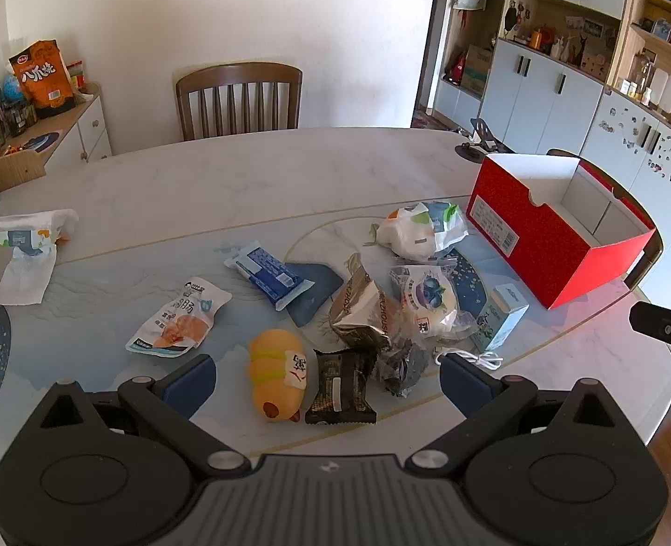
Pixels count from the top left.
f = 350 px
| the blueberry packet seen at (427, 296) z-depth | 34.0 centimeters |
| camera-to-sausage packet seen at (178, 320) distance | 31.8 centimeters |
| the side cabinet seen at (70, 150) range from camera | 68.0 centimeters |
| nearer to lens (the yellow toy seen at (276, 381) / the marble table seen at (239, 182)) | the yellow toy |
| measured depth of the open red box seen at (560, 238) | 36.3 centimeters |
